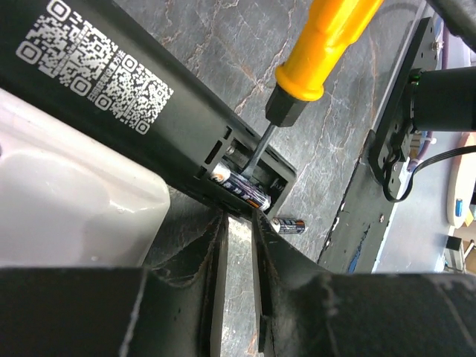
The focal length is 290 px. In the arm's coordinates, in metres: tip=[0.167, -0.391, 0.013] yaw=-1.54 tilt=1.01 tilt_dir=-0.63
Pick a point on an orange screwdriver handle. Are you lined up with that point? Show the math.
Orange screwdriver handle: at (336, 24)
Spot straight below the gripper: (237, 217)
Error right in the picture: about -0.020 m (measured parallel to the ground, though from here the point appears right of the landing spot)
Error up in the picture: about 0.072 m
Picture right, in the arm's axes = (cos(yaw), sin(yaw)) = (cos(-1.54), sin(-1.54)) = (0.031, -1.000)
Picture up, in the arm's axes = (-sin(yaw), cos(yaw)) = (1.000, 0.031)
Move = error right * picture right + error up * picture up = -0.020 * (0.031, -1.000) + 0.072 * (1.000, 0.031) = (0.071, 0.022) m
Target = tip + move = (0.167, -0.391) + (0.071, 0.022) = (0.238, -0.369) m
Length of the move = sqrt(0.071^2 + 0.022^2) = 0.074 m
Lined up (within 0.02 m)? 0.074 >= 0.02, so no
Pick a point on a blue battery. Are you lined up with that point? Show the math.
Blue battery: at (233, 182)
Spot straight below the gripper: (237, 217)
Error right in the picture: about -0.012 m
Error up in the picture: about 0.020 m
Picture right, in the arm's axes = (cos(yaw), sin(yaw)) = (cos(-1.54), sin(-1.54)) = (0.031, -1.000)
Picture up, in the arm's axes = (-sin(yaw), cos(yaw)) = (1.000, 0.031)
Move = error right * picture right + error up * picture up = -0.012 * (0.031, -1.000) + 0.020 * (1.000, 0.031) = (0.020, 0.013) m
Target = tip + move = (0.167, -0.391) + (0.020, 0.013) = (0.187, -0.378) m
Length of the move = sqrt(0.020^2 + 0.013^2) = 0.024 m
Lined up (within 0.02 m)? 0.024 >= 0.02, so no
